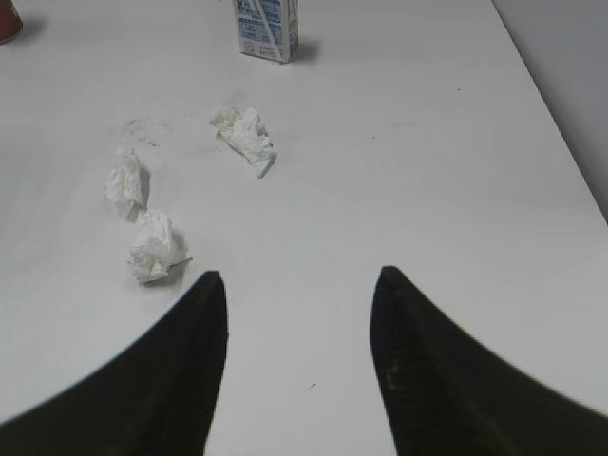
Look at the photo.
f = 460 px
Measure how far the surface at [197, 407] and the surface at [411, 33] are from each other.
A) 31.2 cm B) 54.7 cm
B) 54.7 cm
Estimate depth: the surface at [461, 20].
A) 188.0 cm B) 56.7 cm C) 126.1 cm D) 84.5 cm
B) 56.7 cm
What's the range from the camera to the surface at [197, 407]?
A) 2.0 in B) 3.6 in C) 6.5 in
B) 3.6 in
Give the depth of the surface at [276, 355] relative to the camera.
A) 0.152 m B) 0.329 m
B) 0.329 m
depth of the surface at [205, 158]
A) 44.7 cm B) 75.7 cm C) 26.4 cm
A) 44.7 cm
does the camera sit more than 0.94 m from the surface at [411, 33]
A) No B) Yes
A) No
